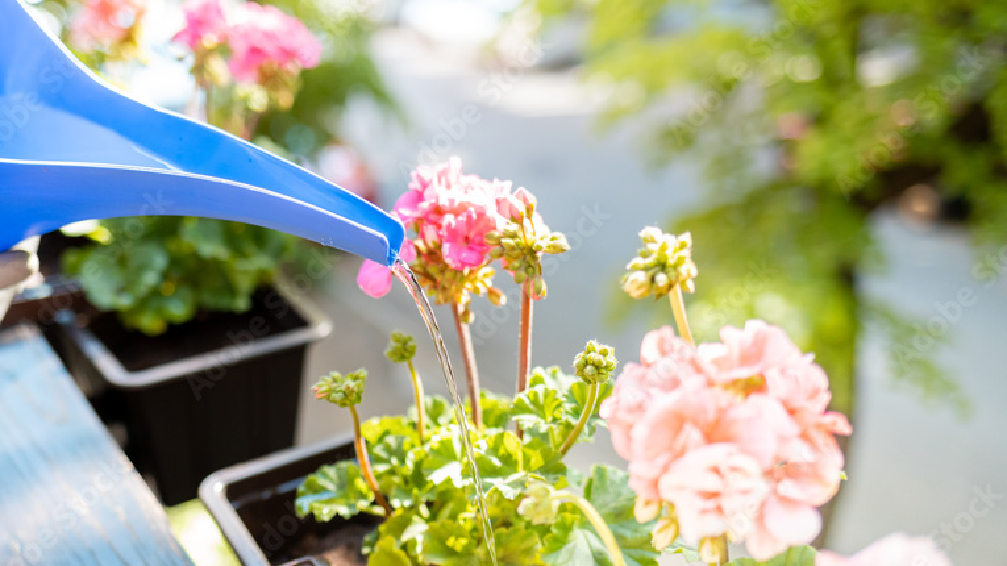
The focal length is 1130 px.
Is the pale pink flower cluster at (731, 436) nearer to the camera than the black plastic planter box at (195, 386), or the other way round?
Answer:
the pale pink flower cluster
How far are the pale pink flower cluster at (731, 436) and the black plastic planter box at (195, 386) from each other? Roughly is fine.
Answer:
approximately 58 cm
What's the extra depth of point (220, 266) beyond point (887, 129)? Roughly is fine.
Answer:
approximately 14 cm
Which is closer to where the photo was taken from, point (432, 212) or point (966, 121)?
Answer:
point (432, 212)
